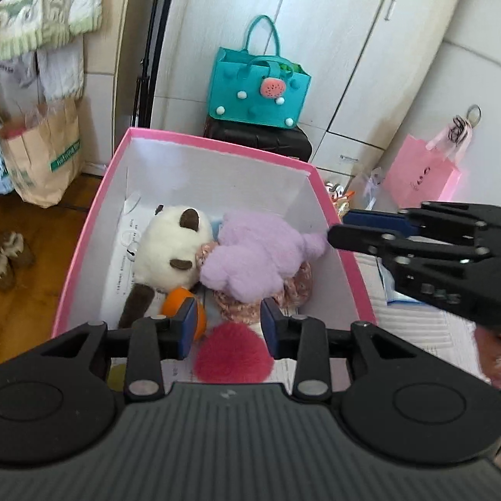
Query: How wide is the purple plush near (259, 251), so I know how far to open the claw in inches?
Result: 2.8 inches
